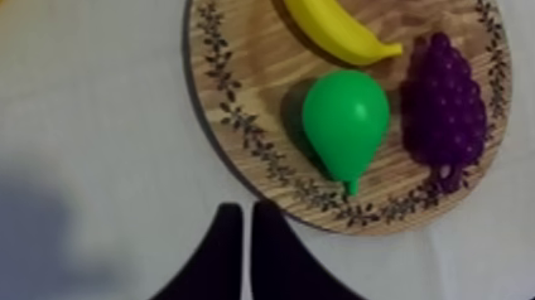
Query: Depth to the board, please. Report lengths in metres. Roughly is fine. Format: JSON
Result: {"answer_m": 0.40}
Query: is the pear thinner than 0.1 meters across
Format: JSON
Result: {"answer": true}
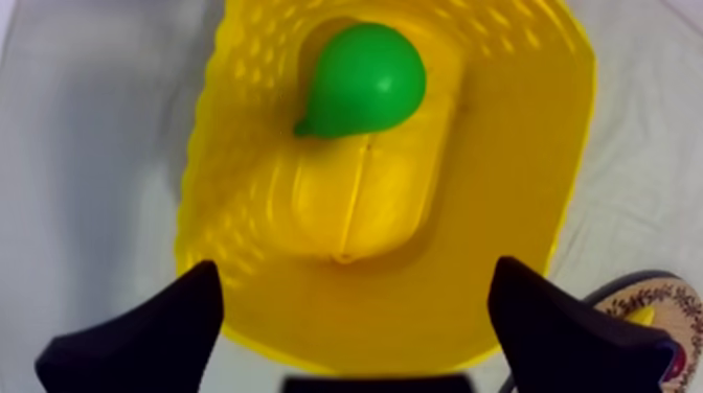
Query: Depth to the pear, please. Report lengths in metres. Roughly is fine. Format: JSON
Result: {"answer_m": 0.21}
